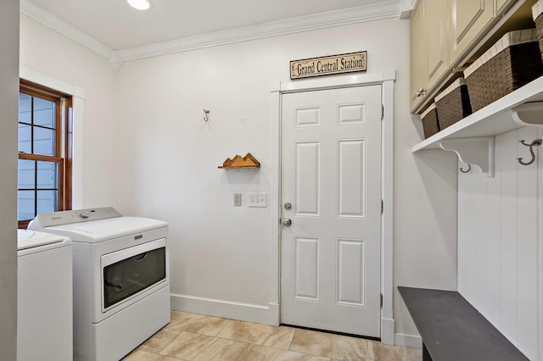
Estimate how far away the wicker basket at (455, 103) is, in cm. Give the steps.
Endpoints: (462, 77), (440, 130)
Real size ~ 27.3 cm
Apparent size = sqrt((462 - 440)**2 + (130 - 77)**2) = 57 px
Focal length ~ 270 px
Distance = focal length * real size / apparent size = 270 * 27.3 / 57 = 129.3 cm
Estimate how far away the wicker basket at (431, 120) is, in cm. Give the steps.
Endpoints: (434, 102), (424, 138)
Real size ~ 23.4 cm
Apparent size = sqrt((434 - 424)**2 + (138 - 102)**2) = 37 px
Distance = focal length * real size / apparent size = 270 * 23.4 / 37 = 170.8 cm
